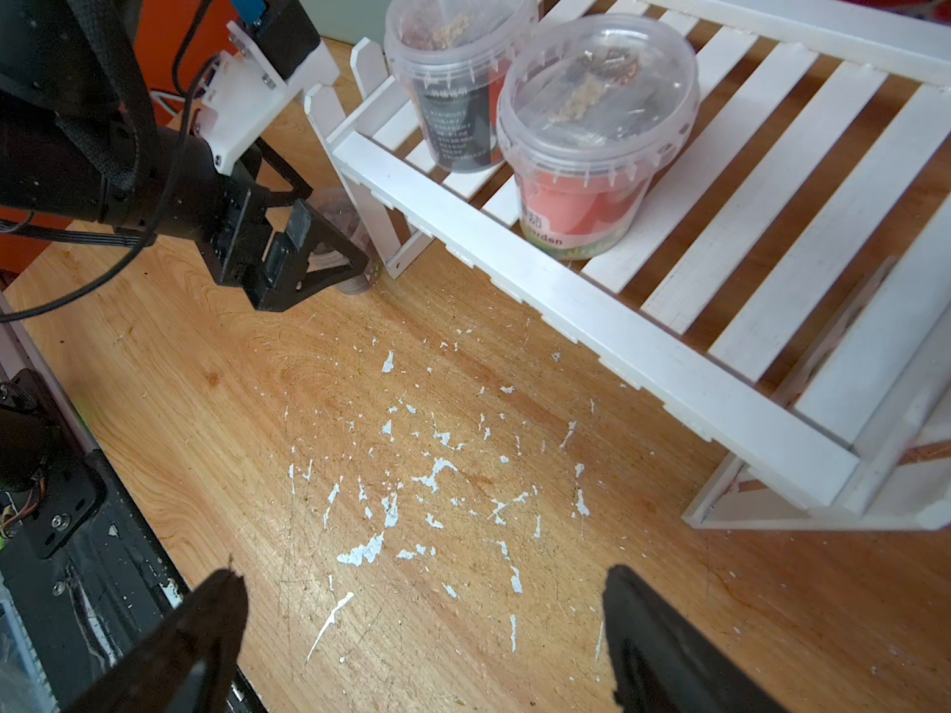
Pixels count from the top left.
The container at (601, 95) is on the left or the right of the end effector? -> right
How far do you have to raise or lower the gripper, in its own frame, to point straight at the container at (601, 95) (centimeters)? -> 10.1 up
How far past the fingertips, in the pointing direction, is the container at (601, 95) (centimeters)? -> 11.5
